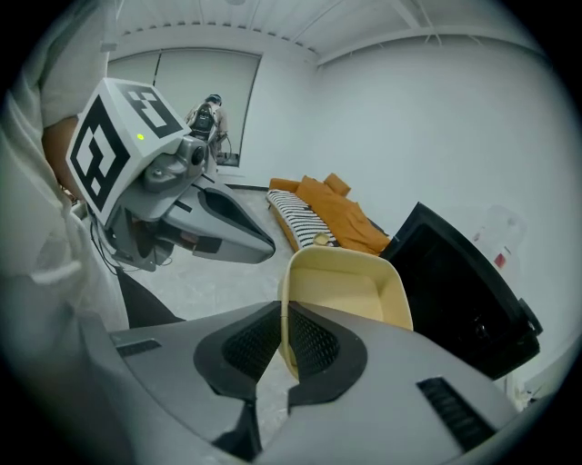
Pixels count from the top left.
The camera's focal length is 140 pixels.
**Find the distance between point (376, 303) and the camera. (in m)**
0.15 m

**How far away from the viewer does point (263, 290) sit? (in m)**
1.12 m

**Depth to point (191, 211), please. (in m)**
0.09 m

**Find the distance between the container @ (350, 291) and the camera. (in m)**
0.15 m

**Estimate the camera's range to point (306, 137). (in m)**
2.19 m

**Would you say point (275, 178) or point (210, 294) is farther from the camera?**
Point (275, 178)

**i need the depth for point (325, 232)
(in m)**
1.38 m

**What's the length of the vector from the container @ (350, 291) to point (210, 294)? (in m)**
1.15 m

